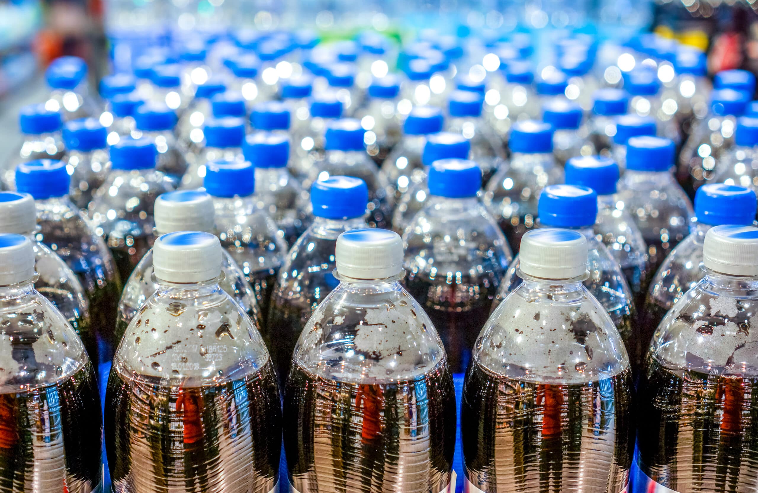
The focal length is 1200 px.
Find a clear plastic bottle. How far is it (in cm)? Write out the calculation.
Position in the image: (455, 258)
Edges: (452, 159), (459, 371)
Size in pixels = √((459 − 452)² + (371 − 159)²) = 212 px
Physical size ≈ 12.2 cm
Distance = focal length × physical size / size in pixels = 1200 × 12.2 / 212 = 69.1 cm
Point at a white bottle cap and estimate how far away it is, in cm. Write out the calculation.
Position in the image: (553, 253)
Edges: (518, 252), (587, 255)
Size in pixels = √((587 − 518)² + (255 − 252)²) = 69 px
Physical size ≈ 3.0 cm
Distance = focal length × physical size / size in pixels = 1200 × 3.0 / 69 = 52.2 cm
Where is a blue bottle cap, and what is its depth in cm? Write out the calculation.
Position in the image: (339, 197)
Edges: (311, 199), (367, 196)
Size in pixels = √((367 − 311)² + (199 − 196)²) = 56 px
Physical size ≈ 2.9 cm
Distance = focal length × physical size / size in pixels = 1200 × 2.9 / 56 = 62.1 cm
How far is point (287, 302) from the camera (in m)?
0.65
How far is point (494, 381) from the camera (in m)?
0.55
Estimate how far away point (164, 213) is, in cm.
60.3
